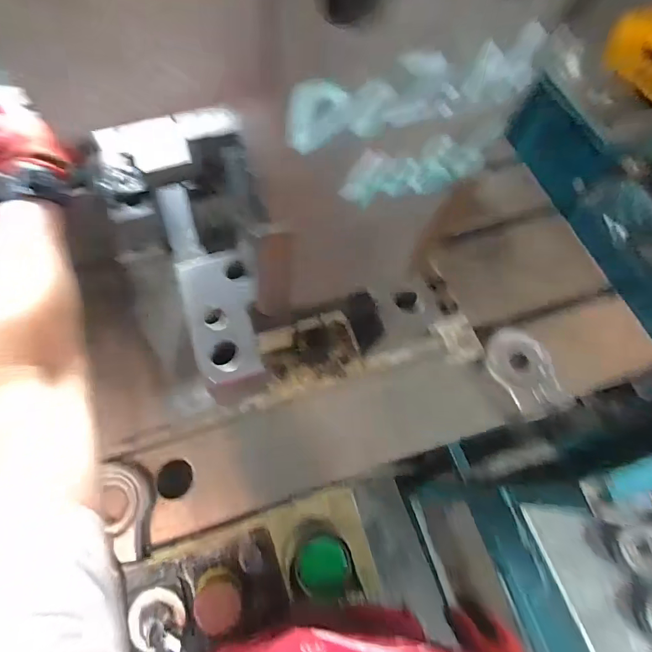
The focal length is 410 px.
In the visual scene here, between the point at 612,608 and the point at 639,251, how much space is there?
3.608ft

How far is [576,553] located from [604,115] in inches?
55.51

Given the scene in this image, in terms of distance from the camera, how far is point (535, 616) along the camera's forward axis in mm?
860

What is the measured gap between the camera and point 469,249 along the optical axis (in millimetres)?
689

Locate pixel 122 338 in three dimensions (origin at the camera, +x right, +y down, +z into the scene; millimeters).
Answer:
(-264, 16, 506)

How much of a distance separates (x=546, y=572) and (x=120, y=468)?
28.37 inches

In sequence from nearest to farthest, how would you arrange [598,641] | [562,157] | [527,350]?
[527,350] < [598,641] < [562,157]

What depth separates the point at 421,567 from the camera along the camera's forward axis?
1149 millimetres

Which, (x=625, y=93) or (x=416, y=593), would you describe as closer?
(x=416, y=593)

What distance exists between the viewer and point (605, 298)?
0.703m

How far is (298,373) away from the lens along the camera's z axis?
570mm

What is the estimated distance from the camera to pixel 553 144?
1.590 metres

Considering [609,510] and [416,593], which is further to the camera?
[416,593]

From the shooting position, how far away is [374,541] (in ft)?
3.929

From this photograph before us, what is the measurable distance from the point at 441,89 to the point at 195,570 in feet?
1.883

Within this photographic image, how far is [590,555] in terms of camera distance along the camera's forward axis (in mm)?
946

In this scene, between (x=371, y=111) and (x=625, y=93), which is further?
(x=625, y=93)

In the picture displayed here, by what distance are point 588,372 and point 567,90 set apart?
143.0 cm

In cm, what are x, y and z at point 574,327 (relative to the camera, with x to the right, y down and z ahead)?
(41.0, -0.2, 74.8)

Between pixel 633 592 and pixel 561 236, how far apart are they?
72.0cm

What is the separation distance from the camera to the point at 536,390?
2.024 feet

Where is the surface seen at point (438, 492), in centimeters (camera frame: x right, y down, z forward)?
(34.2, 52.1, 140.3)

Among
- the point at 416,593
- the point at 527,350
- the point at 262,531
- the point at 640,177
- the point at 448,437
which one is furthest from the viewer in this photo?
the point at 640,177
